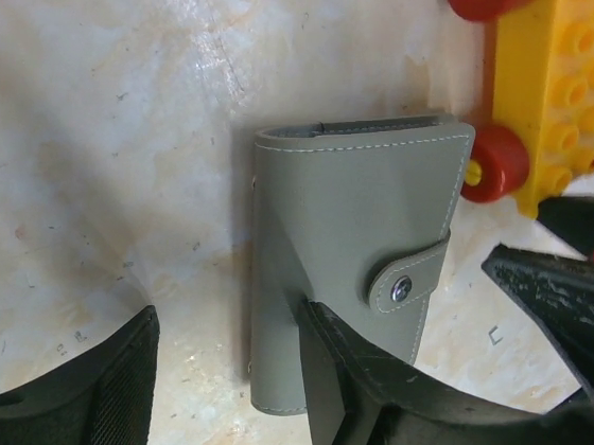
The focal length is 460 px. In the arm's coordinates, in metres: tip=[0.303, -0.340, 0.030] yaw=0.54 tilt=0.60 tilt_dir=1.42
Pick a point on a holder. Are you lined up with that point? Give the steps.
Holder: pixel (352, 244)
Going straight down, the gripper lands at: (220, 295)
Gap right in the image ≈ 0.037 m
Gap up in the image ≈ 0.022 m
Image right, in the arm's axes = (cos(yaw), sin(yaw)) = (cos(0.54), sin(0.54)) = (0.858, 0.514)
Image up, in the arm's axes = (-sin(yaw), cos(yaw)) = (-0.514, 0.858)
Move = gap right * image right + gap up * image up = 0.037 * (0.858, 0.514) + 0.022 * (-0.514, 0.858) = (0.020, 0.038) m
Target = tip + move = (0.303, -0.340) + (0.020, 0.038) = (0.323, -0.302) m
Length of the move = sqrt(0.020^2 + 0.038^2) = 0.043 m
Lined up (within 0.02 m)? 0.043 >= 0.02, so no
